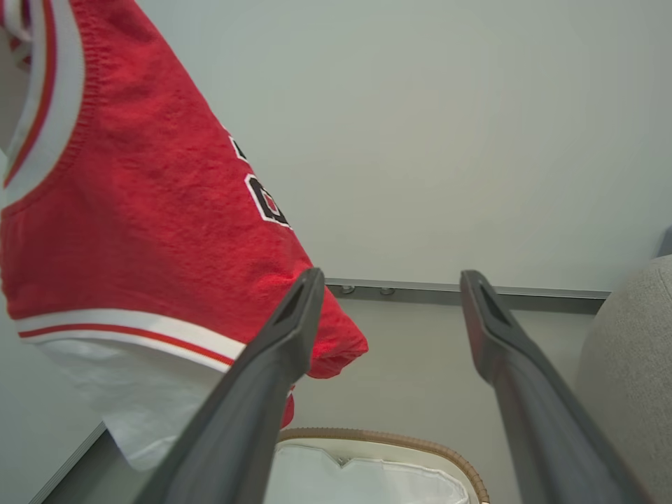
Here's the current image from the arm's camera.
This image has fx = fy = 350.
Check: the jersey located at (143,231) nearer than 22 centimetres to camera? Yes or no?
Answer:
Yes.
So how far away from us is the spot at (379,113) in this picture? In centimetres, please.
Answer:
57.8 centimetres.
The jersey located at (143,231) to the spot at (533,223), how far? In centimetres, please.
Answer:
61.8 centimetres.
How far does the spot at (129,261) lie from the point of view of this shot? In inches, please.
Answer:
6.1 inches.
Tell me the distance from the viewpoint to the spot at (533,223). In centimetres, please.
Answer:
58.3 centimetres.
